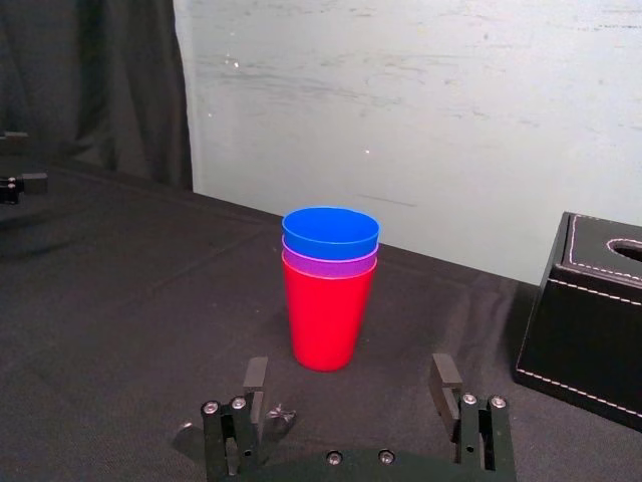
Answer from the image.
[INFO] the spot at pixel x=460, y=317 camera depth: 13.9 in
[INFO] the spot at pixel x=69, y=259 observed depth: 15.9 in
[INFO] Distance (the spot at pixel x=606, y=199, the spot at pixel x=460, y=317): 16.6 in
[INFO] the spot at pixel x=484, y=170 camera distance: 26.5 in
